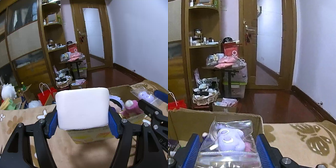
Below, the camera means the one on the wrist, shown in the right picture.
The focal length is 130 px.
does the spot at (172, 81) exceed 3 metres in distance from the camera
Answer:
No.
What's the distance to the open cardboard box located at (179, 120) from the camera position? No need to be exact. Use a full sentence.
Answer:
The distance between the lens and the open cardboard box located at (179, 120) is 0.3 metres.
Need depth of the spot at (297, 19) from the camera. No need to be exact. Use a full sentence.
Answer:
The estimated depth of the spot at (297, 19) from the camera is 1.8 metres.
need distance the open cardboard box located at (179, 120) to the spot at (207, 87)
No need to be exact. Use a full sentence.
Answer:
Between the open cardboard box located at (179, 120) and the spot at (207, 87), the distance is 1.0 metres.
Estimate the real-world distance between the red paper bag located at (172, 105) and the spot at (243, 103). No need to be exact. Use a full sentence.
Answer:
A string stretched from the red paper bag located at (172, 105) to the spot at (243, 103) would measure 0.9 metres.
